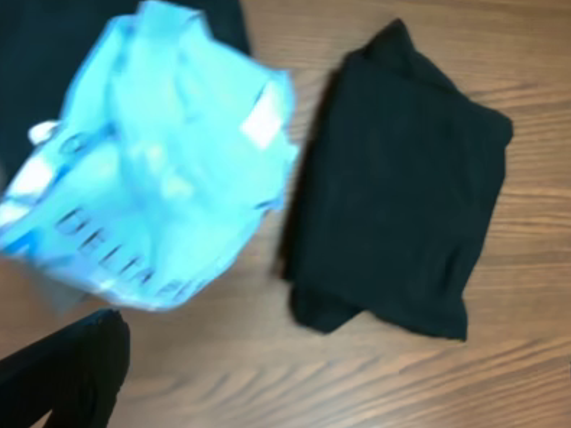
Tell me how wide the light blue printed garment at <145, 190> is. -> 15.2 centimetres or so.
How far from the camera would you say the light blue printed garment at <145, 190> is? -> I'd estimate 29.6 centimetres.
